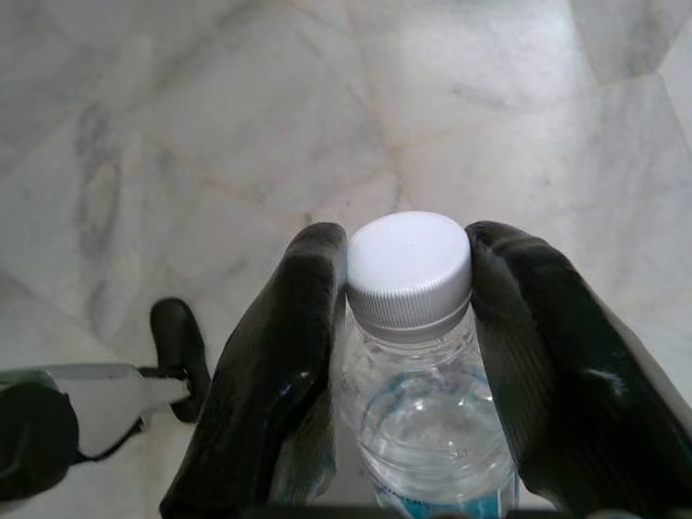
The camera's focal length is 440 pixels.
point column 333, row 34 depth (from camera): 69.1 cm
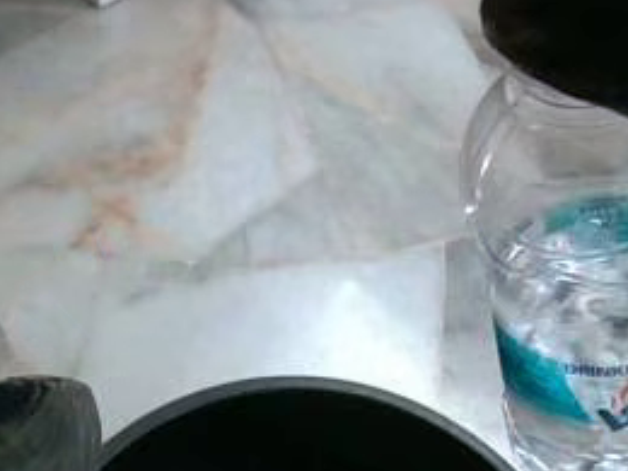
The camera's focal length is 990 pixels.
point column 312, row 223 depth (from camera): 96.4 cm
